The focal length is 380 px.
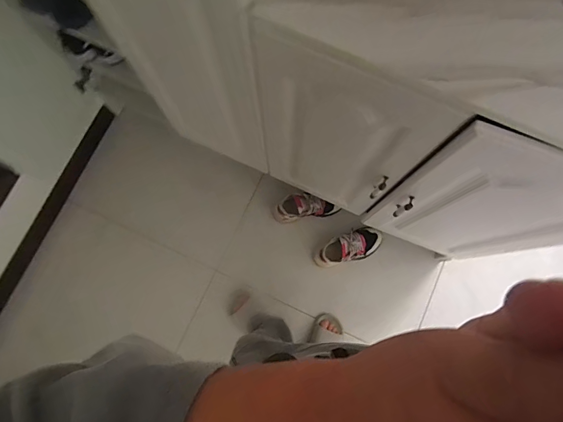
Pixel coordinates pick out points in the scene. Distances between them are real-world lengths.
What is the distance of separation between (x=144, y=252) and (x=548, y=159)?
4.915 feet

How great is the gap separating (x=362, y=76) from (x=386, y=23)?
0.08 metres

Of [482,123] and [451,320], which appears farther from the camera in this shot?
[451,320]

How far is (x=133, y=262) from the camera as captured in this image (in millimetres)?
1620

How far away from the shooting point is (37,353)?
4.596 feet

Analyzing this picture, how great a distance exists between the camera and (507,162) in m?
0.58

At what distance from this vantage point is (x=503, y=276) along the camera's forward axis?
1.32m

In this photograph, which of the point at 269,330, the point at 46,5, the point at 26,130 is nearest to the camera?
the point at 46,5

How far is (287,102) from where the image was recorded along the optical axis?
749 mm

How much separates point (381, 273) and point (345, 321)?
0.26 metres

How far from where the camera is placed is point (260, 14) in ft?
1.75

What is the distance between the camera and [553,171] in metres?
0.55

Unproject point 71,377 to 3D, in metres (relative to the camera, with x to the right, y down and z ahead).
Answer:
(-0.107, 0.085, 0.192)

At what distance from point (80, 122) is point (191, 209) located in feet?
1.87

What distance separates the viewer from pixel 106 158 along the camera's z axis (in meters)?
1.54

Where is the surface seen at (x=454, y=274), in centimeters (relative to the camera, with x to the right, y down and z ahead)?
(63.4, 23.2, 137.4)

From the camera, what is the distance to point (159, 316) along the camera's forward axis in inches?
65.20

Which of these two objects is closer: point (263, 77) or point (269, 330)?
point (263, 77)

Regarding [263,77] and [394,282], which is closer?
[263,77]

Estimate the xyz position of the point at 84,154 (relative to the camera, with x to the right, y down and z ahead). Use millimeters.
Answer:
(-779, -222, 1486)

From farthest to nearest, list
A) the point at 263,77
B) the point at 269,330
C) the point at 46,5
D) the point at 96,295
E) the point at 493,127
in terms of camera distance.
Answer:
the point at 96,295, the point at 269,330, the point at 46,5, the point at 263,77, the point at 493,127

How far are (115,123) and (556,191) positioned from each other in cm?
148.3

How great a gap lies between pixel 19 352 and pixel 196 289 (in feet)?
2.25
